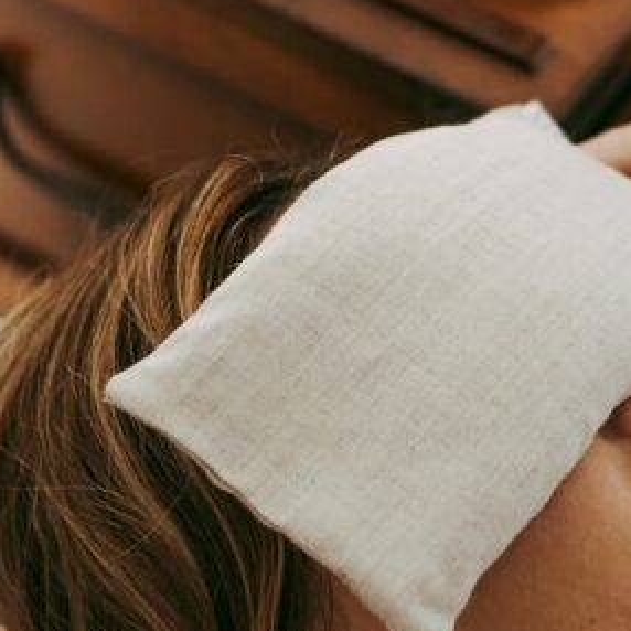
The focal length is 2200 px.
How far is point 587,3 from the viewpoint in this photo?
977mm

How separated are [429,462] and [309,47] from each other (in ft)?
1.01

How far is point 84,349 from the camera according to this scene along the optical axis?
0.84 metres

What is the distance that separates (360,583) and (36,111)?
1.64ft

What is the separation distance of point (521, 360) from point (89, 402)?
0.18m

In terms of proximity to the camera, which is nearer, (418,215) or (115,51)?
(418,215)

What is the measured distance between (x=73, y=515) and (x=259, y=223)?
0.13m

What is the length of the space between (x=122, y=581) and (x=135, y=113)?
349mm

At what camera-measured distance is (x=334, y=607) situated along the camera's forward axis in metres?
0.81

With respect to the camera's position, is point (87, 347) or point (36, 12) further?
point (36, 12)

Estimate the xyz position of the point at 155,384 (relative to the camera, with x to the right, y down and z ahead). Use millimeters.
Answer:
(-53, 23, 730)

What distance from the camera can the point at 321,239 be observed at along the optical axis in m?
0.75

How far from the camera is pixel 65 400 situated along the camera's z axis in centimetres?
84

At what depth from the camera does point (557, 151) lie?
2.62ft

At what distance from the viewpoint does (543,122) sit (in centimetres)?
84

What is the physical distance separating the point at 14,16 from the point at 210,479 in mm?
389

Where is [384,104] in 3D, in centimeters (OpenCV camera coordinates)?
(3, -9, 99)

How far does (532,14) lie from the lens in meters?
0.97

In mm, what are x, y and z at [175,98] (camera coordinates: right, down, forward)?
(-69, -107, 1080)

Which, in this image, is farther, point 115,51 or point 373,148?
point 115,51

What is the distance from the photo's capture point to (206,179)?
856 mm
